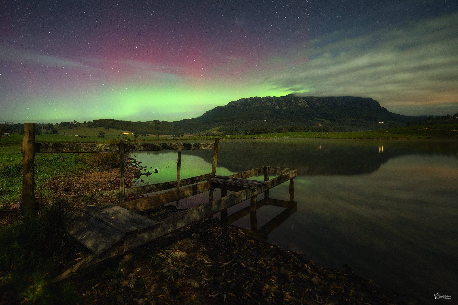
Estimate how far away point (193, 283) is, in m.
4.402
